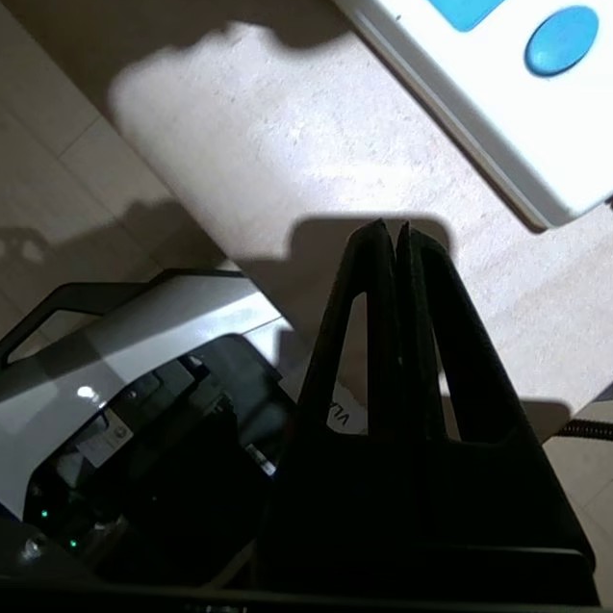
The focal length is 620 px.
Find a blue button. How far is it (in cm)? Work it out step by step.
Position in the image: (562, 38)
Edge pixels: (531, 71), (592, 9)
Span in the image = √((592 - 531)² + (71 - 9)²) = 87 px
Actual span ≈ 2.2 cm
Distance from the camera = focal length × actual span / span in the image = 620 × 2.2 / 87 = 15.7 cm
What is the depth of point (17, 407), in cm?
68.6
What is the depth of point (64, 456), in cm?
74.6
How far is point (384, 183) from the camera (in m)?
0.189
